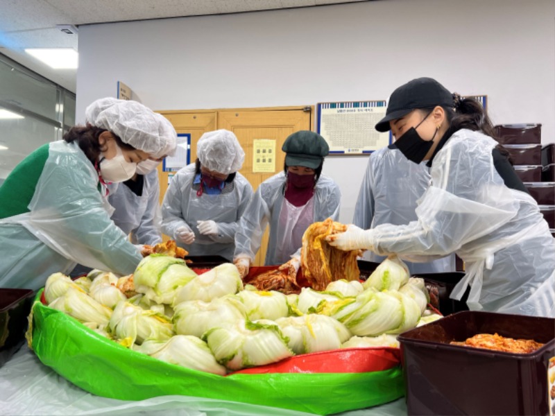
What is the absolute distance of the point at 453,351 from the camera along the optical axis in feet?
2.54

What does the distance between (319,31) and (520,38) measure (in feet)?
6.58

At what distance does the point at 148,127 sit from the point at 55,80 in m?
6.06

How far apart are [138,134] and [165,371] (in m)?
1.39

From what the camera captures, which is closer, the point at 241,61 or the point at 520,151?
the point at 520,151

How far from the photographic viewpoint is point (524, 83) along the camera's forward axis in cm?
410

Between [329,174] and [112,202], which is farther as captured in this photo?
[329,174]

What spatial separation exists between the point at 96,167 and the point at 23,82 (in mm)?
5885

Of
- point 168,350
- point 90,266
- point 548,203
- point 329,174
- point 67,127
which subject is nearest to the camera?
point 168,350

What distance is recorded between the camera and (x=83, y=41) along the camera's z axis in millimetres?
5094

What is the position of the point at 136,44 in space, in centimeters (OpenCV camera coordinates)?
(-171, -198, 503)

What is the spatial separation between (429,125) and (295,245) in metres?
1.40

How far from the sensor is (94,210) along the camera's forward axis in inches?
66.1

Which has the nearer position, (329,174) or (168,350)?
(168,350)

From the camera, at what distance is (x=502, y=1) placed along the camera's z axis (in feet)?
13.5

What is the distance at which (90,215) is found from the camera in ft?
5.45

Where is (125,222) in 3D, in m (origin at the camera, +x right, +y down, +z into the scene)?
(-1.11, 0.11, 3.04)

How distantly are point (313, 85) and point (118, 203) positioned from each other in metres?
2.57

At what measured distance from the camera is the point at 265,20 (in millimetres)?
4676

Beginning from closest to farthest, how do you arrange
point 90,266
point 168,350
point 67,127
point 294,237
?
point 168,350, point 90,266, point 294,237, point 67,127

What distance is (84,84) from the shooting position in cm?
508

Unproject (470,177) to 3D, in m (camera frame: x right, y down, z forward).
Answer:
(0.71, -0.11, 1.52)

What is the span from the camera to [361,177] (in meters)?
4.48
